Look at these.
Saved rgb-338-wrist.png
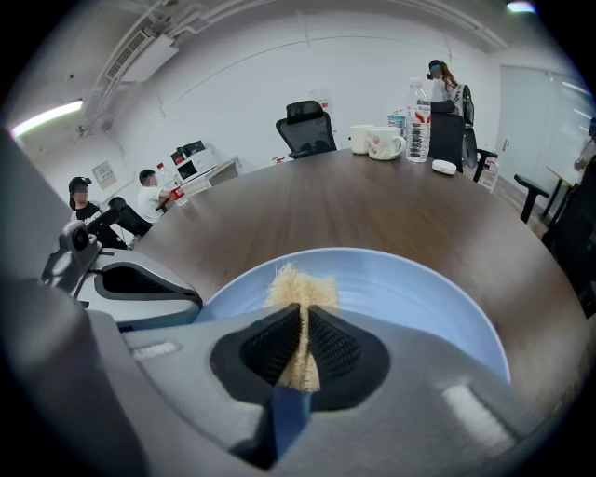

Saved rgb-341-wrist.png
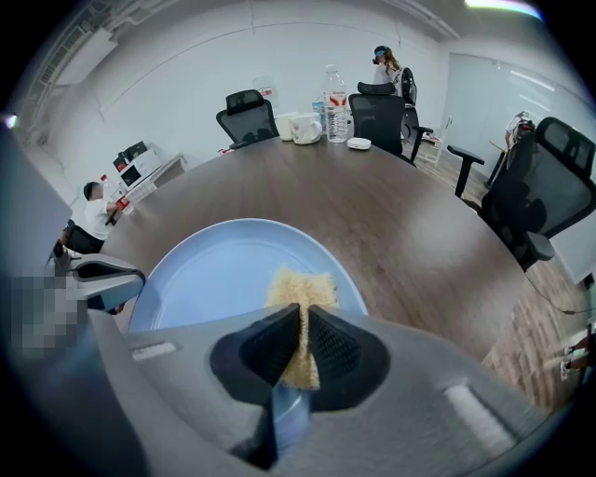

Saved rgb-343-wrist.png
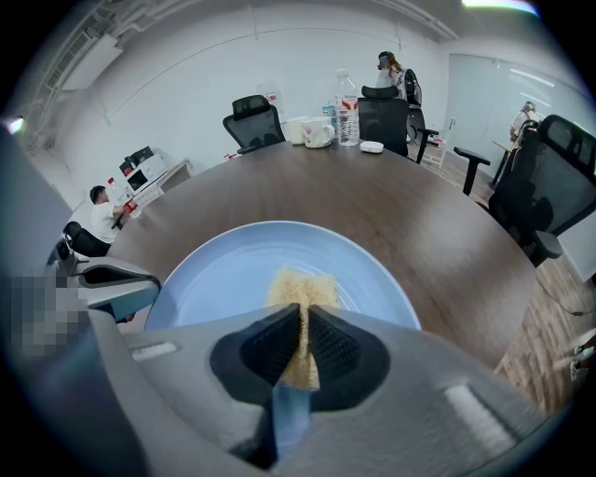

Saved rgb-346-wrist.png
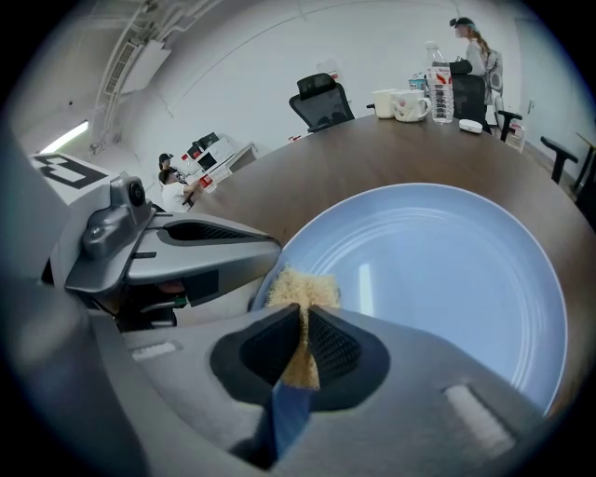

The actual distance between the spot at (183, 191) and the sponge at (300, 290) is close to two hundred thirty centimetres.
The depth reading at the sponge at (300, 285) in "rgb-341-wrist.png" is twelve centimetres.
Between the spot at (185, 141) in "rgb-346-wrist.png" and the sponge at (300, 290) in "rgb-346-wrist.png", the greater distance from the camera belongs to the spot at (185, 141) in "rgb-346-wrist.png".
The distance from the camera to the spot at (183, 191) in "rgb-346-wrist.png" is one hundred sixty centimetres.
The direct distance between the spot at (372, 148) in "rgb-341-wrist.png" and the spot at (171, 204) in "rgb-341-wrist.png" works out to sixty centimetres.
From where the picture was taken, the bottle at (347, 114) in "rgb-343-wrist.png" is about thirty-three centimetres away.
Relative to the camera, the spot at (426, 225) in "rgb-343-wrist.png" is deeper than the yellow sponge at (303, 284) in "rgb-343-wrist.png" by three centimetres.
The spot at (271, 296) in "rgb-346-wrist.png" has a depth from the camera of thirteen centimetres.
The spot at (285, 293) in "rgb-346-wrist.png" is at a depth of thirteen centimetres.
